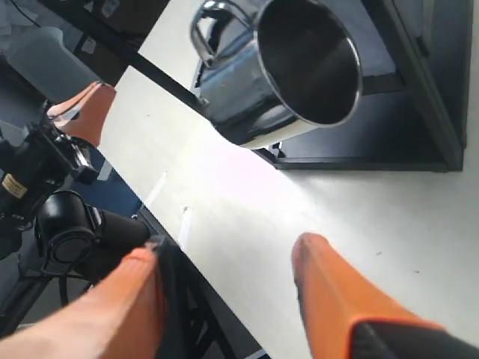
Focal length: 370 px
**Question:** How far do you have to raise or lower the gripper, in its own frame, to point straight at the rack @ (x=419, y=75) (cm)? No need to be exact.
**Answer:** Up by 4 cm.

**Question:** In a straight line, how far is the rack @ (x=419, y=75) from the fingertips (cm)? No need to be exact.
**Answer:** 21 cm.

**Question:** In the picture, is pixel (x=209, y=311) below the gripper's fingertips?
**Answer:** Yes.

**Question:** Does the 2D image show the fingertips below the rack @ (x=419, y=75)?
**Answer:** Yes.

